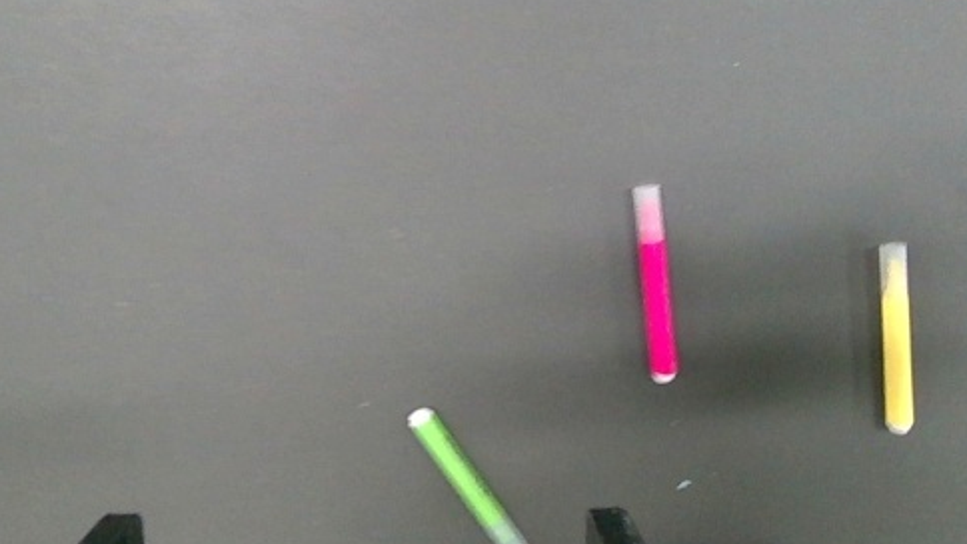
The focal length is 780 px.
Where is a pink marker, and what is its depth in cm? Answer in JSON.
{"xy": [654, 253], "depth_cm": 49.7}
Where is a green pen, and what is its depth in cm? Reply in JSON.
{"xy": [458, 471], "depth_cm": 53.3}
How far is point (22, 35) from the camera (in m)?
0.474
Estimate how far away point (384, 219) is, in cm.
50.1
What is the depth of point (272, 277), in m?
0.511
